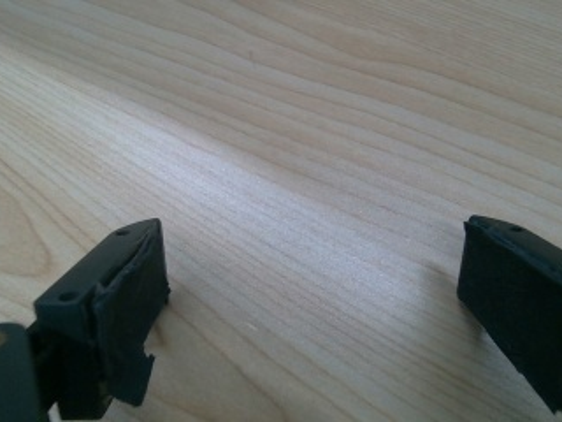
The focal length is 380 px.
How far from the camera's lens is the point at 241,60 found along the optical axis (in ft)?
0.483

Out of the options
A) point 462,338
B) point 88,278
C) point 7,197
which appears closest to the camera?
point 88,278

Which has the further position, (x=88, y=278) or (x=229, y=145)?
(x=229, y=145)

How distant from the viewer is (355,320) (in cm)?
10.1

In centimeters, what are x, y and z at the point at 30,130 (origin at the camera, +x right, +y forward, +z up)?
(-8.7, 13.2, 2.8)

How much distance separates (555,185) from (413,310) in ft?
0.213

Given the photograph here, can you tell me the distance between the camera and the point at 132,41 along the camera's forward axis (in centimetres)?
15.3

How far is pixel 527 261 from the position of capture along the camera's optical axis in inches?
2.67

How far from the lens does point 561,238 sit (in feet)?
0.368

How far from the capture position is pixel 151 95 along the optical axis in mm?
139

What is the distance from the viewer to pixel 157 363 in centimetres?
9.6

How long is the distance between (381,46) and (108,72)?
107 millimetres

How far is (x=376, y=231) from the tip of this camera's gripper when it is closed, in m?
0.019

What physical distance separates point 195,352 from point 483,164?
106mm

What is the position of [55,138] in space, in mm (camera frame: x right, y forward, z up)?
(-77, 130, 25)

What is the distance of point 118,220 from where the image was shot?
0.116 m

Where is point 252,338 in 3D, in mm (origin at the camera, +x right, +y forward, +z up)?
(-7, 99, -33)

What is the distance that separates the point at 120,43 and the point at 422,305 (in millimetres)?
147

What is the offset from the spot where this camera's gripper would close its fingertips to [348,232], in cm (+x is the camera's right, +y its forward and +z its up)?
(1.1, 0.1, 0.0)

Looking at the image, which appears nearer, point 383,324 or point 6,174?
point 383,324

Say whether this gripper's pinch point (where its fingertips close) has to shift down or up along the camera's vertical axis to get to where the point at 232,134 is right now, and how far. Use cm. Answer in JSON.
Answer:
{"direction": "up", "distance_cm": 3.2}

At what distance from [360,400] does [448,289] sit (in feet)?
0.126

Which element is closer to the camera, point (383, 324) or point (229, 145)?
point (383, 324)

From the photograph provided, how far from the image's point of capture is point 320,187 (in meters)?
0.120

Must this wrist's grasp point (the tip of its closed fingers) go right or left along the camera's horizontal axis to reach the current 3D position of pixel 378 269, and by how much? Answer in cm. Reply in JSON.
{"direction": "right", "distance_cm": 1.8}

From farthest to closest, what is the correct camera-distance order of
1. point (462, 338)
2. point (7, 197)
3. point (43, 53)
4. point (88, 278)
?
point (43, 53) > point (7, 197) > point (462, 338) > point (88, 278)

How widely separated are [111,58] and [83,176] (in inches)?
2.16
